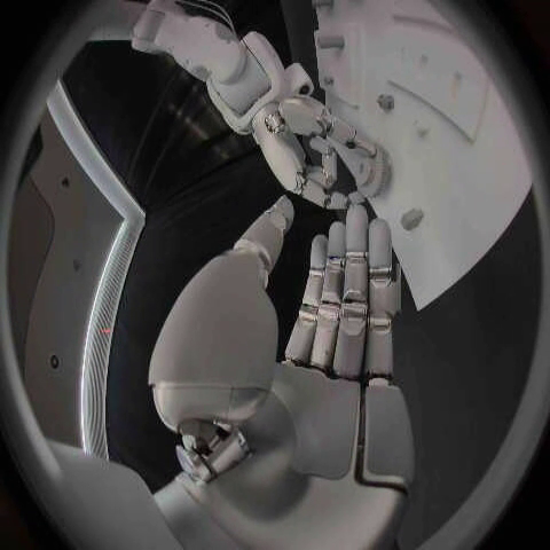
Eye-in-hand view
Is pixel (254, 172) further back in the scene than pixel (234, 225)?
Yes
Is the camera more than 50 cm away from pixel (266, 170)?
Yes
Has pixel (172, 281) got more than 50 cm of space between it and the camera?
Yes
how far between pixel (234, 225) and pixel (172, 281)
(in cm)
Approximately 52.9 cm
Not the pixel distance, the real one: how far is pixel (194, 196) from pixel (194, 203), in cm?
Approximately 8.6 cm
